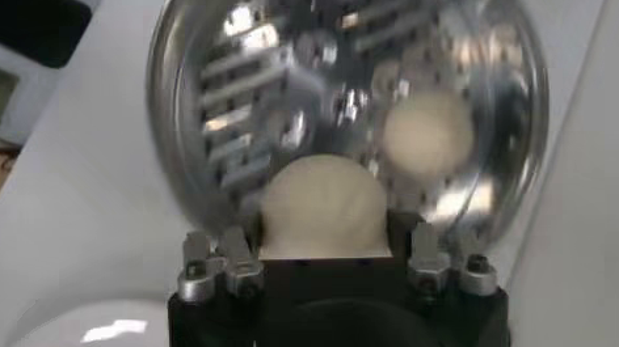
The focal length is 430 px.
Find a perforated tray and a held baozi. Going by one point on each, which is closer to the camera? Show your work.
Perforated tray: at (285, 102), depth ≈ 37.8 cm
Held baozi: at (325, 207), depth ≈ 22.7 cm
Compare the depths: 22.7 < 37.8
Answer: held baozi
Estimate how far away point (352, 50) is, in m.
0.392
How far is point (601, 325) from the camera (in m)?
0.540
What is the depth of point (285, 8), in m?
0.393
